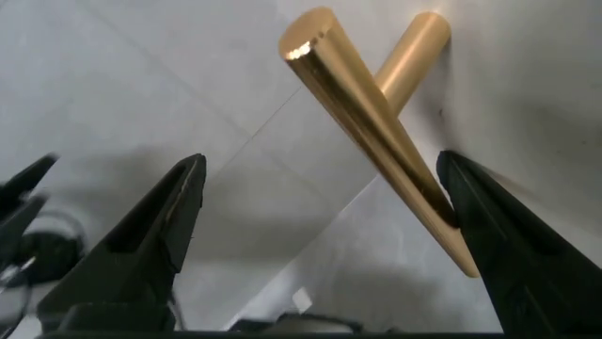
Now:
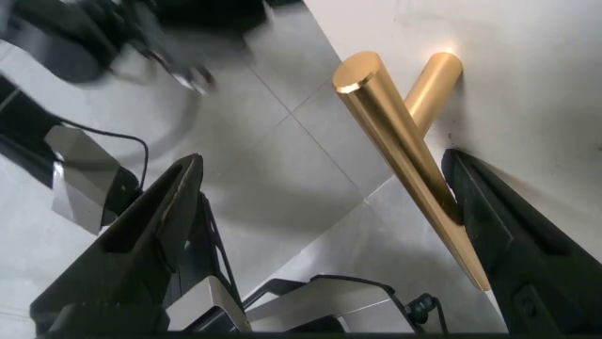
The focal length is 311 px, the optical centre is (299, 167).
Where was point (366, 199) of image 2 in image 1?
[340, 213]
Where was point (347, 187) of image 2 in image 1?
[319, 206]
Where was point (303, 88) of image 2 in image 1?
[261, 114]
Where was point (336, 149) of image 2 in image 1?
[303, 170]
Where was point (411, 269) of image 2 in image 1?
[388, 286]
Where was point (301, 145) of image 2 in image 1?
[266, 169]
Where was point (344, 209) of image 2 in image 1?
[319, 227]
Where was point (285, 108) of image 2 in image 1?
[244, 135]
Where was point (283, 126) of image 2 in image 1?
[245, 153]
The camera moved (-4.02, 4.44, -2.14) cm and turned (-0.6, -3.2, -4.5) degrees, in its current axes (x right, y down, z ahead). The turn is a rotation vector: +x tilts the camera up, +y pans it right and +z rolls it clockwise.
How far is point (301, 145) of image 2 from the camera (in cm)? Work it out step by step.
Same point in image 1: (266, 169)
Lens distortion: small
With the camera's turn undone = (266, 169) rotated by (0.6, 3.2, 4.5) degrees = (284, 164)
Shift in y = 164 - 145 = 19 px
Pixels from centre = 164 - 167 = -3 px
Depth = (focal length * move down - pixels from centre * move ahead) / shift = (311 * 4.44 - (-3) * (-2.14)) / 19 = (1380.84 - 6.42) / 19 = 1374.42 / 19 = 72.3 cm
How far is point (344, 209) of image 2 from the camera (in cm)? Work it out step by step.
Same point in image 1: (319, 227)
Lens distortion: small
With the camera's turn undone = (319, 227) rotated by (0.6, 3.2, 4.5) degrees = (332, 226)
Shift in y = 226 - 209 = 17 px
Pixels from centre = 226 - 167 = 59 px
Depth = (focal length * move down - pixels from centre * move ahead) / shift = (311 * 4.44 - 59 * (-2.14)) / 17 = (1380.84 - (-126.26)) / 17 = 1507.1 / 17 = 88.7 cm
